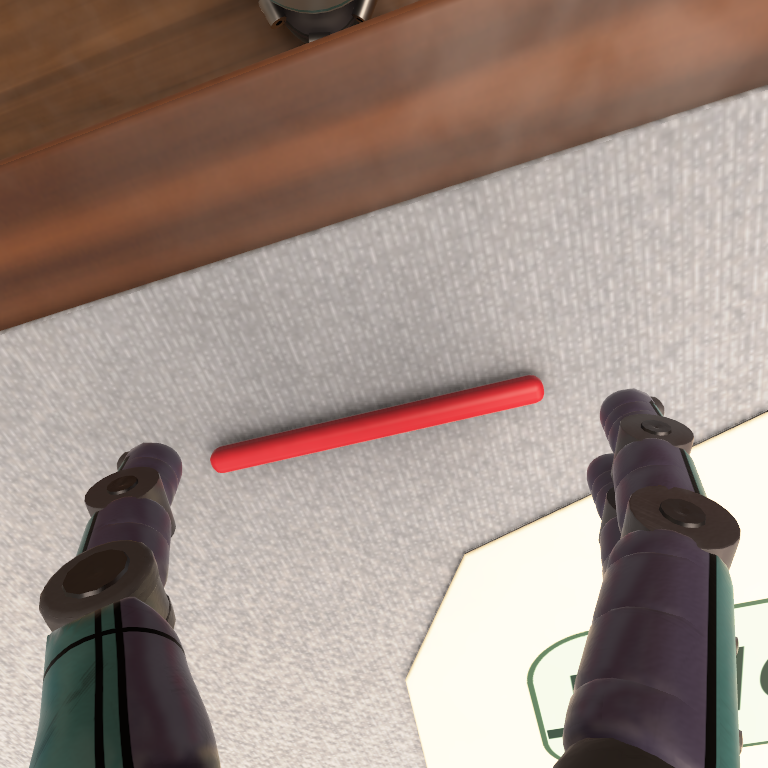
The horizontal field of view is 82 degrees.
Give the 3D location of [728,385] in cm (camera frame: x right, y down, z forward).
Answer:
(12.9, 0.1, 16.3)

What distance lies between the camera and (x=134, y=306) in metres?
0.153

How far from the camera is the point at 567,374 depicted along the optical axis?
0.162 metres

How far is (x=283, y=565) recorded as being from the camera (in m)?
0.204

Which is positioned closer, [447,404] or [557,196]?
[557,196]

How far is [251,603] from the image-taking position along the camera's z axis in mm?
215

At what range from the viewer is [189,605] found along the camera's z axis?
21.6 centimetres

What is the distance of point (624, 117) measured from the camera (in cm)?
13.4

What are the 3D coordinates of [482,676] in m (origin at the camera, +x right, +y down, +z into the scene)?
(0.052, 0.155, 0.232)

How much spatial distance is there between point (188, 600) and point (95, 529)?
0.175 metres

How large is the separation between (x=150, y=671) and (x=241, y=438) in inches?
5.21

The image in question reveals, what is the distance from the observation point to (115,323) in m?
0.155

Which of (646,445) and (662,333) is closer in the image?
(646,445)

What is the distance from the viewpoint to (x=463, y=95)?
132 millimetres

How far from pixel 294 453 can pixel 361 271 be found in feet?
0.237

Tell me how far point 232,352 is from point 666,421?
13.5 cm

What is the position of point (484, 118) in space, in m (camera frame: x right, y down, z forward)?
(0.031, -0.082, 0.134)

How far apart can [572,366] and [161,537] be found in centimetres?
14.2

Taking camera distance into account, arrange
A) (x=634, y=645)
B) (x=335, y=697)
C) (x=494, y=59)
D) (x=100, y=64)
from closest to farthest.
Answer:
(x=634, y=645)
(x=494, y=59)
(x=335, y=697)
(x=100, y=64)

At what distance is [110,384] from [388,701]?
224mm

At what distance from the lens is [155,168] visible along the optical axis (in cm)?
14.1

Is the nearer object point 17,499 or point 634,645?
point 634,645

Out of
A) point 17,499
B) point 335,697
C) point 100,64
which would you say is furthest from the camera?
point 100,64
